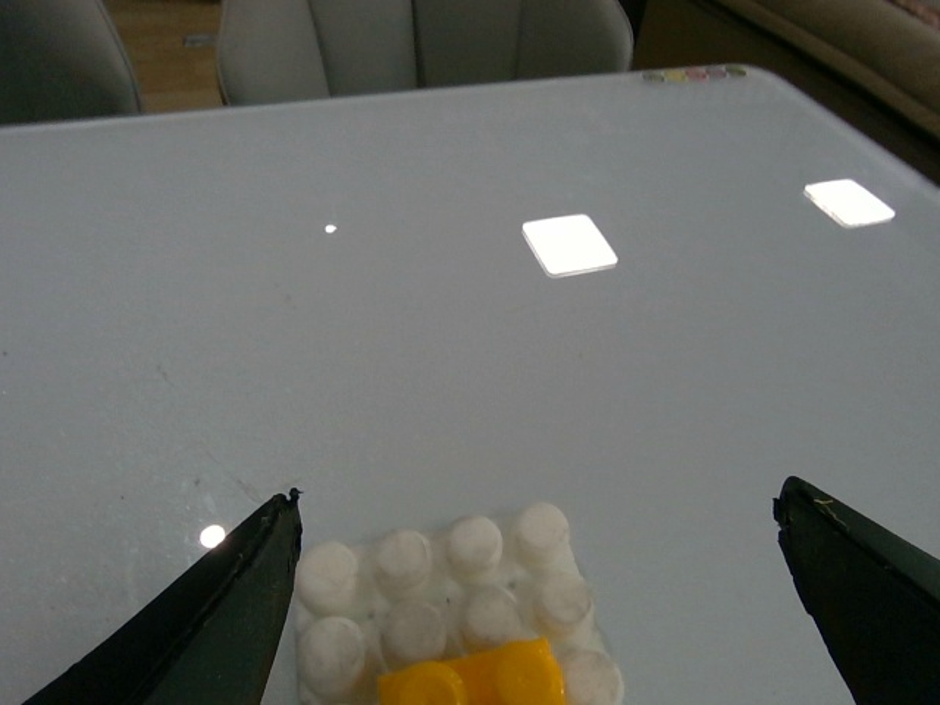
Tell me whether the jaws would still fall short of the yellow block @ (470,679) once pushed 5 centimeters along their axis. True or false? false
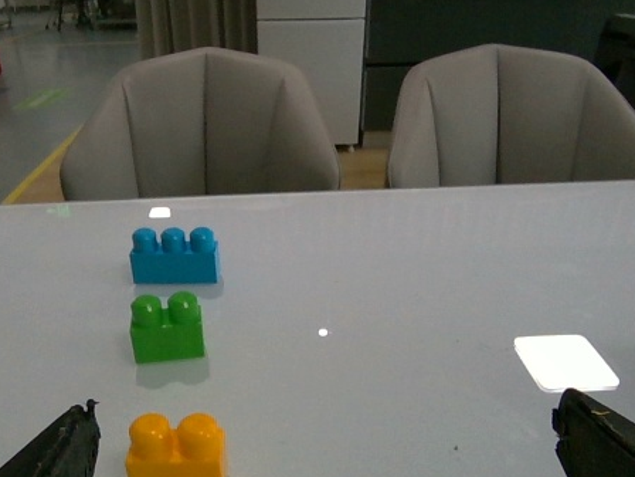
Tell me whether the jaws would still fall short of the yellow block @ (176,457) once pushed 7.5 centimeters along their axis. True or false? true
